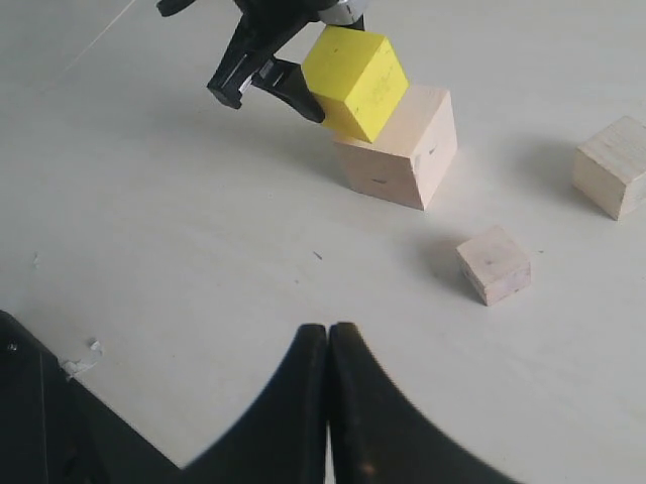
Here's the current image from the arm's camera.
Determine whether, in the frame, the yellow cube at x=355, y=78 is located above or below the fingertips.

Above.

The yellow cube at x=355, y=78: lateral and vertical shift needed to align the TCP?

Right: 2.7 centimeters and up: 4.5 centimeters.

